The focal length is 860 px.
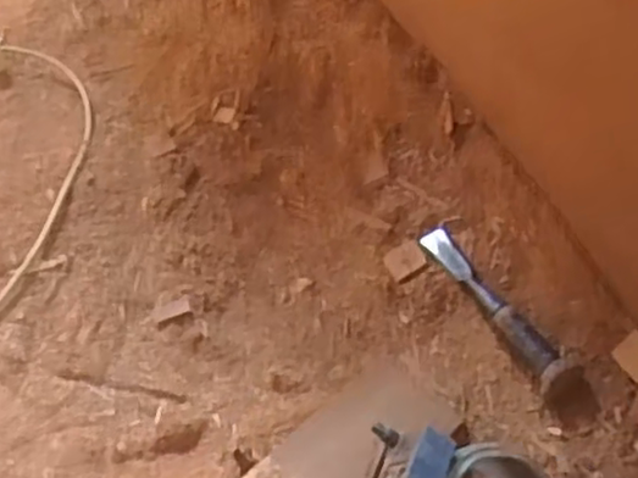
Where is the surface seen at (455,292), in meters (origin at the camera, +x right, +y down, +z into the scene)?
(0.148, 0.058, 0.932)

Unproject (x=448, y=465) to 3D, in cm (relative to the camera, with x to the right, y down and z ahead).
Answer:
(5.0, 8.8, 33.5)

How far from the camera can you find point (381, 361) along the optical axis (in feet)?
2.98

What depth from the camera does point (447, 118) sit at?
1045 mm

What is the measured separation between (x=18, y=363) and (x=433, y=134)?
0.54m

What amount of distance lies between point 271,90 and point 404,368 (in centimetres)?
45.7

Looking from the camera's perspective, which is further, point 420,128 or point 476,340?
point 420,128

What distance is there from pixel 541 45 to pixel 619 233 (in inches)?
7.69

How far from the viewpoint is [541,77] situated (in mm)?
845

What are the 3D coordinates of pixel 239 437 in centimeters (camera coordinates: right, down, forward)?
(-7.7, 19.1, 83.3)

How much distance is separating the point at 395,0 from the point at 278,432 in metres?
0.61

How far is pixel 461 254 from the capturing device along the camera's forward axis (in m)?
0.95

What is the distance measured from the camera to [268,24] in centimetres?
125.2

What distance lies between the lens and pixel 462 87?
1040mm

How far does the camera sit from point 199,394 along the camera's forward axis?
0.88 meters

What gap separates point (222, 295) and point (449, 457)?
0.65m

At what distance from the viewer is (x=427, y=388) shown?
86.6cm

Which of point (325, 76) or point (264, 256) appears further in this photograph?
point (325, 76)

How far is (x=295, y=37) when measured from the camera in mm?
1222

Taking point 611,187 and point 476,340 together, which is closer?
point 611,187

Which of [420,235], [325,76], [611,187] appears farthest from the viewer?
[325,76]

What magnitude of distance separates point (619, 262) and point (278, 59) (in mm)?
584

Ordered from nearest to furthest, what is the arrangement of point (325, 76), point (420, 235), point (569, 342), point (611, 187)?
point (611, 187) → point (569, 342) → point (420, 235) → point (325, 76)
